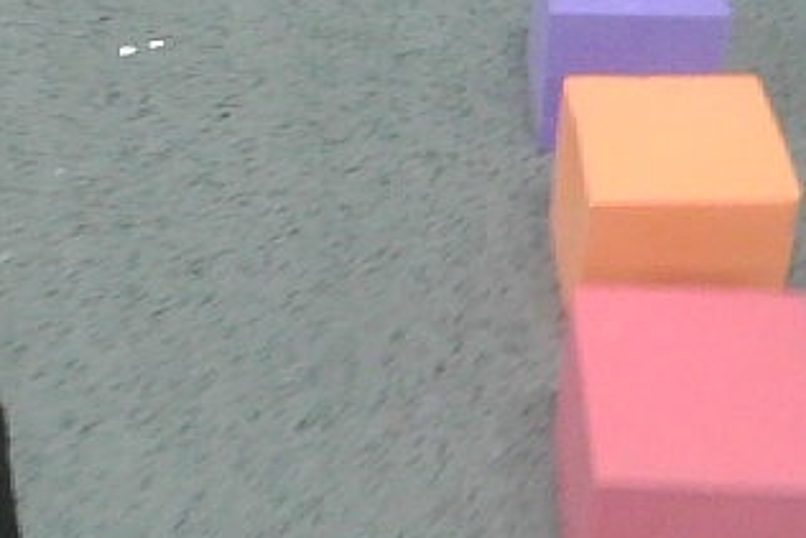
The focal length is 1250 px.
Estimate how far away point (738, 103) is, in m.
0.369
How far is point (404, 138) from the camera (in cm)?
45.1
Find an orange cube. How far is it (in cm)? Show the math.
Position in the image: (677, 179)
Opposite edges: (553, 188), (798, 184)
Size in the image = √((798 − 553)² + (188 − 184)²) = 245 px
Real size ≈ 7.3 cm
Depth = focal length × real size / size in the image = 1250 × 7.3 / 245 = 37.2 cm
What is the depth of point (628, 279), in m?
0.350
